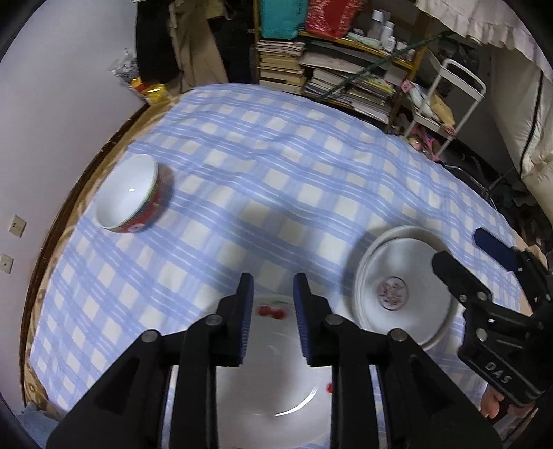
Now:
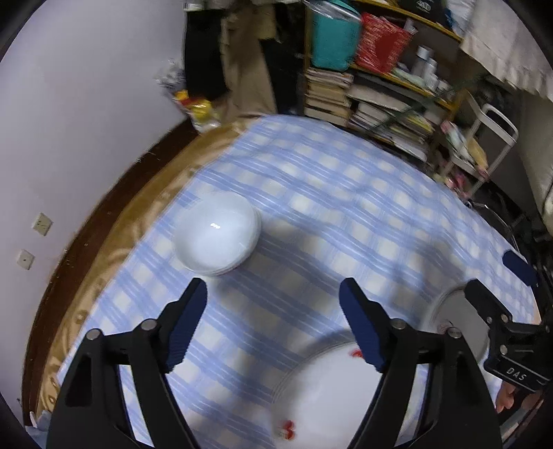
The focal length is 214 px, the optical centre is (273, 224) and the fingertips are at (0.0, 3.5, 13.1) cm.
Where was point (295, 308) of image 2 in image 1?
[199, 260]
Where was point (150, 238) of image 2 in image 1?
[88, 211]
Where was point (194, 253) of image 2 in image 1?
[114, 217]
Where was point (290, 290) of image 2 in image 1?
[196, 243]
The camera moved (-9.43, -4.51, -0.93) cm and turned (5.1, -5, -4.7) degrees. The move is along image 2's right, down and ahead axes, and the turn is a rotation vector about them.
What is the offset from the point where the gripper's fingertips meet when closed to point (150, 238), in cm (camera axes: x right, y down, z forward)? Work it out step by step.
Same point in image 1: (88, 211)
Lens distortion: too large to triangulate
Depth by eye ~ 30.8 cm
Right of the camera ~ -20.2 cm
Down from the camera ~ 2.3 cm
Offset = (right, down, depth) - fingertips = (-20.2, 2.3, 30.8) - (0.0, 3.5, 13.1) = (-20.2, -1.2, 17.7) cm
Would closing now pinch that exact spot? no
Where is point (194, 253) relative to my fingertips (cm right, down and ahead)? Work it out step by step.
Same point in image 1: (114, 217)
Lens distortion: too large to triangulate
Depth by eye ~ 26.6 cm
Right of the camera ~ -10.4 cm
Down from the camera ~ 3.8 cm
Offset = (right, down, depth) - fingertips = (-10.4, 3.8, 26.6) - (0.0, 3.5, 13.1) = (-10.4, 0.3, 13.5) cm
Would closing now pinch that exact spot? no
